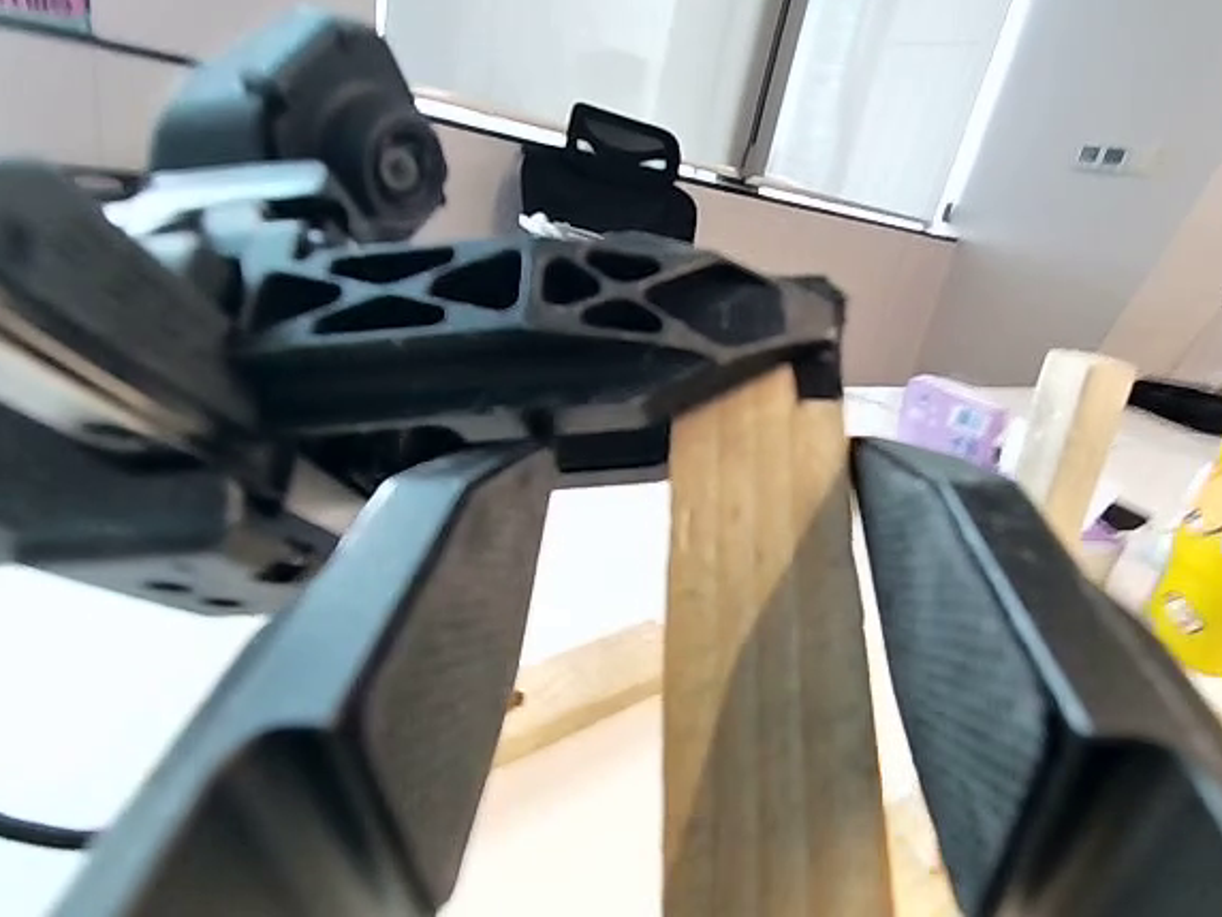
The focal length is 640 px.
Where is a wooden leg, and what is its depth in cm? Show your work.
Position in the image: (759, 640)
Edges: (671, 643), (864, 643)
Size in pixels = 864 - 671 = 193 px
Real size ≈ 2.7 cm
Distance from the camera = focal length * real size / size in pixels = 640 * 2.7 / 193 = 9.0 cm
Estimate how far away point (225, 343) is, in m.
0.096
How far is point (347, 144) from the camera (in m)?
0.135
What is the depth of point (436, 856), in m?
0.065
